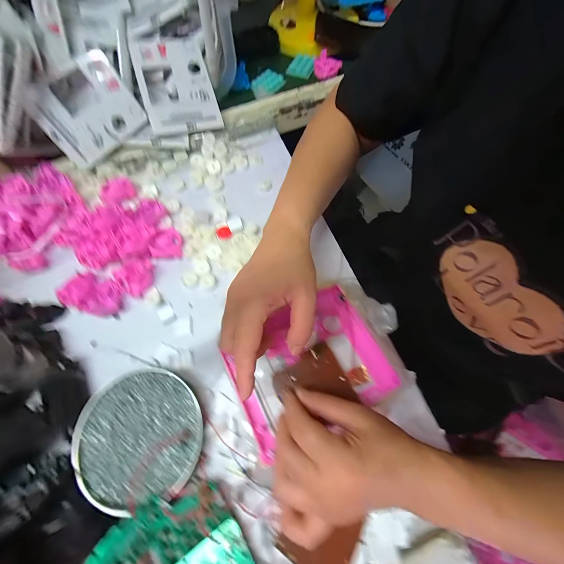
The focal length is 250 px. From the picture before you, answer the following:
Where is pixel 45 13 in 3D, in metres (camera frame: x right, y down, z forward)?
(-0.346, -0.393, 0.363)

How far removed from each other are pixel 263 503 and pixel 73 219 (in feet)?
1.46

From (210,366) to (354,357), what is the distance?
0.598 feet

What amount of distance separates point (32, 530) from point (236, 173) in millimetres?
485

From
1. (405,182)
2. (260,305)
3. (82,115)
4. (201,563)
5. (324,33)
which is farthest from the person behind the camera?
(405,182)

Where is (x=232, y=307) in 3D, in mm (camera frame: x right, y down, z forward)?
(-42, 22, 213)

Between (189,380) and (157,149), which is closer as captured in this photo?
(189,380)

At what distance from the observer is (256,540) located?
0.814 feet

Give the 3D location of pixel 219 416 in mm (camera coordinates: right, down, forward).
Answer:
(-75, 160, 295)

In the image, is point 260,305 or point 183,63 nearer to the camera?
point 260,305

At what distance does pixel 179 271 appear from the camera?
364mm

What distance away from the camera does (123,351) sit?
1.081 feet

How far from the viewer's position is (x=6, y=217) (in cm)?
35.7

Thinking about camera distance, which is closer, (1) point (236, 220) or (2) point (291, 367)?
(2) point (291, 367)

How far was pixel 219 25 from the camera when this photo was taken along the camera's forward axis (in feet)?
1.30

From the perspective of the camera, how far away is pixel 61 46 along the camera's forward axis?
0.37 metres

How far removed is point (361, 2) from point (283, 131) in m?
0.34

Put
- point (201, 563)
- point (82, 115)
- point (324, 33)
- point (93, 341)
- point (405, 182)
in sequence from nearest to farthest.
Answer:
point (201, 563), point (93, 341), point (82, 115), point (324, 33), point (405, 182)

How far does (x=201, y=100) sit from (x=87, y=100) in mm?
173

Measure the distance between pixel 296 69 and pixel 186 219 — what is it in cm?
40.3

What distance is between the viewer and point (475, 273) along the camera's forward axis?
0.696ft

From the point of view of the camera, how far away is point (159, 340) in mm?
330

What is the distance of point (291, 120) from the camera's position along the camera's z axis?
48.5 centimetres
